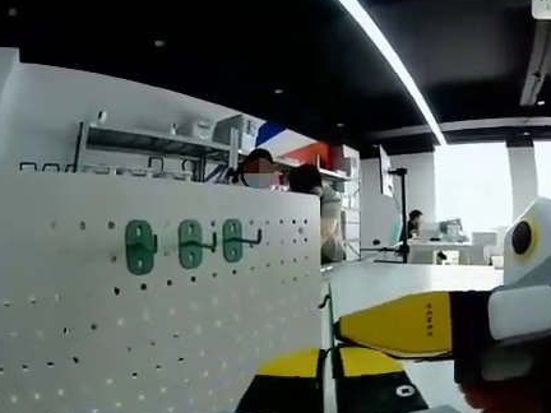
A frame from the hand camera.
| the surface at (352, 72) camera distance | 9.6 ft. |
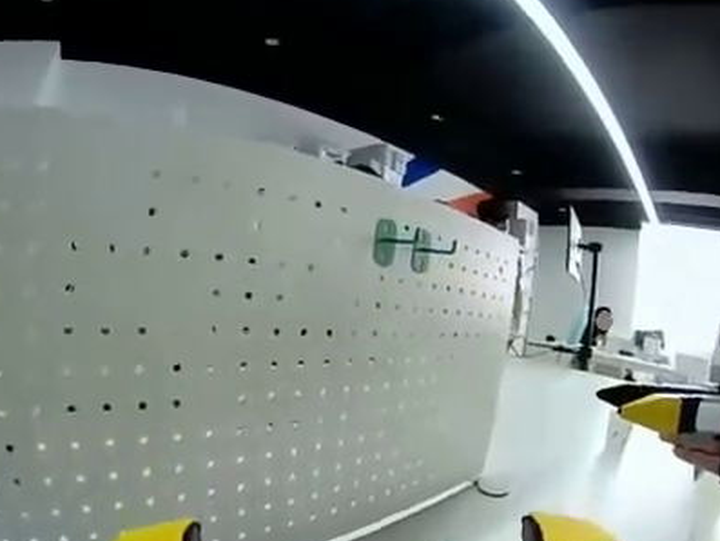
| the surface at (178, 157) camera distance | 0.8 ft. |
